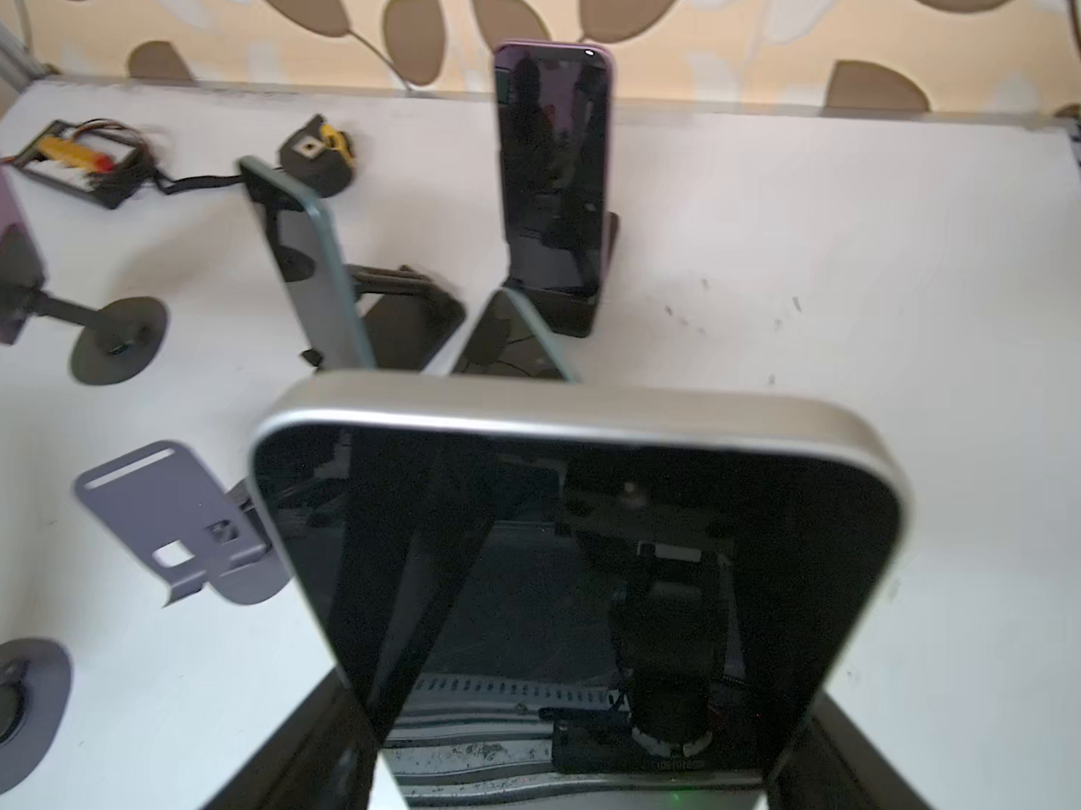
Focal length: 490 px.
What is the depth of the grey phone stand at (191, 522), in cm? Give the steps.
Actual size ≈ 6.0 cm
Edge pixels: (143, 564), (225, 494)
Apparent size = √((225 - 143)² + (564 - 494)²) = 108 px
Distance = focal length × actual size / apparent size = 490 × 6.0 / 108 = 27.2 cm
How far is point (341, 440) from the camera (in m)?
0.049
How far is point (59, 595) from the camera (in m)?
0.343
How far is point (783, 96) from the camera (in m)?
0.484
